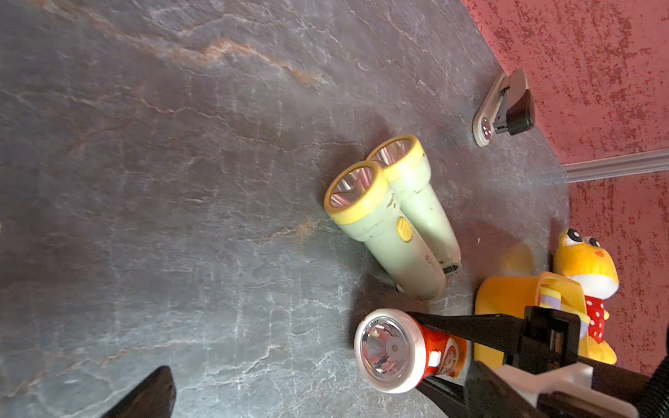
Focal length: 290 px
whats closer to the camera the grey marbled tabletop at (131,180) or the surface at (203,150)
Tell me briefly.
The grey marbled tabletop at (131,180), it seems.

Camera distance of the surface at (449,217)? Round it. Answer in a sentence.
The camera is 33 cm from the surface at (449,217).

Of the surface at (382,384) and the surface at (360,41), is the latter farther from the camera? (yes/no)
yes

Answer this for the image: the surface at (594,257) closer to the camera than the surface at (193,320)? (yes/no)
no

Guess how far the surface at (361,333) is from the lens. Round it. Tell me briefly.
20 cm, roughly.

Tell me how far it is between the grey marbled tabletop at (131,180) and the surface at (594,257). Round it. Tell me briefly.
Best guess: 68 cm.

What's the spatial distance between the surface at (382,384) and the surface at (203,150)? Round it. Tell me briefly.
roughly 17 cm

